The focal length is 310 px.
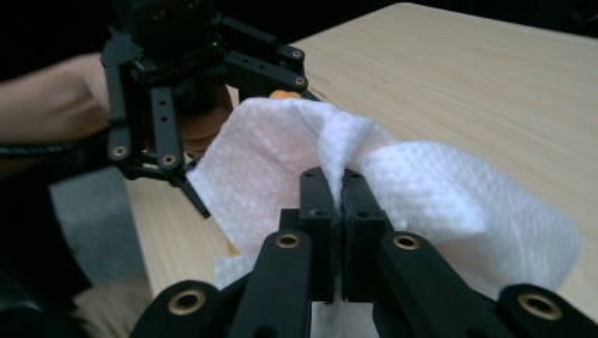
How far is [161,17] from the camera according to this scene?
0.514ft

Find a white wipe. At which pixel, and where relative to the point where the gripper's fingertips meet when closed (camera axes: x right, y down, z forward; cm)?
(268, 162), offset (-2.1, -0.9, 0.8)

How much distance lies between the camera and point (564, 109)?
1.031 ft

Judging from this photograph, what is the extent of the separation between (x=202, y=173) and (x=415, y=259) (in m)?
0.090

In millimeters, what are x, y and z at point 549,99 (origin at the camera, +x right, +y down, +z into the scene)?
(271, -76, 329)

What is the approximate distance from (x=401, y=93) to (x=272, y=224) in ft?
1.051

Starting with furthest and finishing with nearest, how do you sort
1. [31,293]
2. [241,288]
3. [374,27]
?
[374,27] > [31,293] > [241,288]

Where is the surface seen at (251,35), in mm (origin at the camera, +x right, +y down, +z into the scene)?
(-29, -81, 186)

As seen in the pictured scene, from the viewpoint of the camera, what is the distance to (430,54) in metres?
0.447

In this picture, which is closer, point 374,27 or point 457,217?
point 457,217

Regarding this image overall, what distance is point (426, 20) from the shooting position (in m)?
0.541

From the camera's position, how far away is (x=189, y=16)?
0.167 m

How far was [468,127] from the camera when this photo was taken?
1.039ft

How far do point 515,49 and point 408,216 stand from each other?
453mm

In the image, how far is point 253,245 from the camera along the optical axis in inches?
4.68

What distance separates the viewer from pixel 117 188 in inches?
54.51

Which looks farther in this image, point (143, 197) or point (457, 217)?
point (143, 197)
